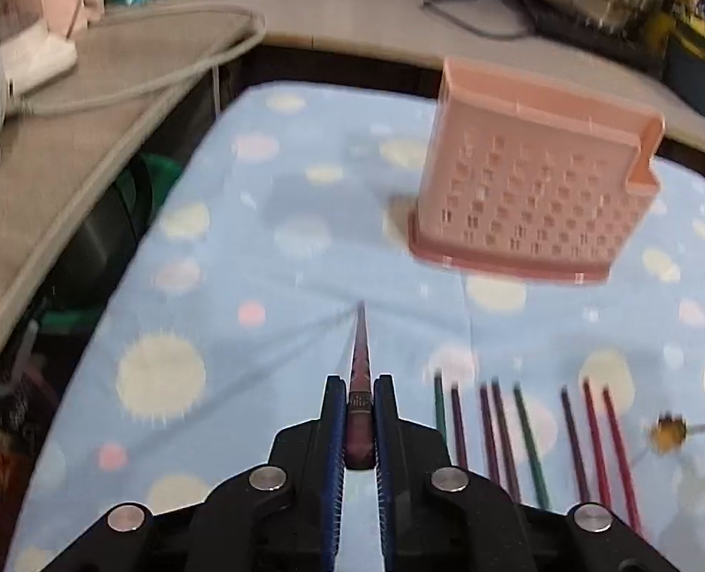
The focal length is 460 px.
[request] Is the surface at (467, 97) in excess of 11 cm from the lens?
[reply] Yep.
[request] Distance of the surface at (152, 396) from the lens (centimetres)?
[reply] 27.2 cm.
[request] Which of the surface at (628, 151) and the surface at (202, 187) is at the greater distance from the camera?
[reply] The surface at (202, 187).
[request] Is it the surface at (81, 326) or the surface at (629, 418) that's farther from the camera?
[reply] The surface at (81, 326).
